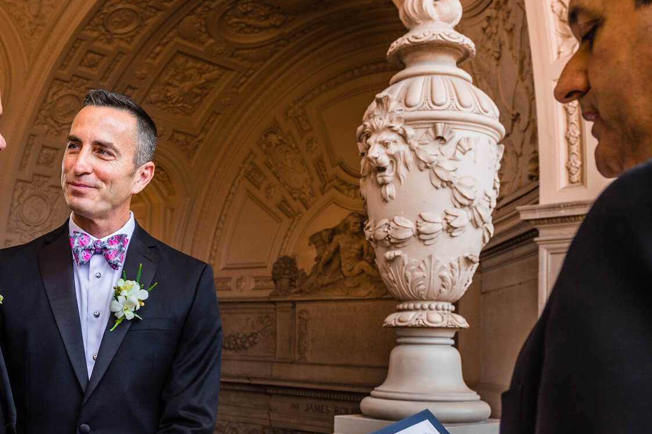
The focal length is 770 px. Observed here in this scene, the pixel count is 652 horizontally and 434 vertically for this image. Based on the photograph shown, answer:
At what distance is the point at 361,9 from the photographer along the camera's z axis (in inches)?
507

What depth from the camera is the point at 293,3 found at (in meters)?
12.7

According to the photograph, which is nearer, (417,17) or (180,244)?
(417,17)

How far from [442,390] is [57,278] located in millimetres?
1936

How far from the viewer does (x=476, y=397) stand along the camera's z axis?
11.4ft

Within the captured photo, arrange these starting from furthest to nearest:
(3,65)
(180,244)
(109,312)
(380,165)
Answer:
(180,244), (3,65), (380,165), (109,312)

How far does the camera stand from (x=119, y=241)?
218 cm

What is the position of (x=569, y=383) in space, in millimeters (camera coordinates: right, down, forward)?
(210, 146, 688)

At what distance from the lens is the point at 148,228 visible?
49.4 feet

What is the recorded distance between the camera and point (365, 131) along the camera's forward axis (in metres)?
3.38

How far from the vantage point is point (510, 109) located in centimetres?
631

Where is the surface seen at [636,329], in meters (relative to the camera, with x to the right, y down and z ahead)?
(0.25, 0.09, 0.66)

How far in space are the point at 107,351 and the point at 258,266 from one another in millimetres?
12557

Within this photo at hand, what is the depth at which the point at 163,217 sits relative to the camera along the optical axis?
600 inches

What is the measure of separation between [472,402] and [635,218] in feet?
9.49

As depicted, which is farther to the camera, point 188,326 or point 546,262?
point 546,262

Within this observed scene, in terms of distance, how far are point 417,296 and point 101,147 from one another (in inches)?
66.1

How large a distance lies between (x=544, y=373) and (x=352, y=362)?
39.8 ft

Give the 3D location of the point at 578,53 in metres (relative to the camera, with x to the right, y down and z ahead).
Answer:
(0.31, -0.20, 1.03)

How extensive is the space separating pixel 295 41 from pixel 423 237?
36.0ft

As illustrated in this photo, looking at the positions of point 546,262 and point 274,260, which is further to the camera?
point 274,260

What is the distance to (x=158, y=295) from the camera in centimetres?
211

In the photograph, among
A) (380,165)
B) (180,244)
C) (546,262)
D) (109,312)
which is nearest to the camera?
(109,312)
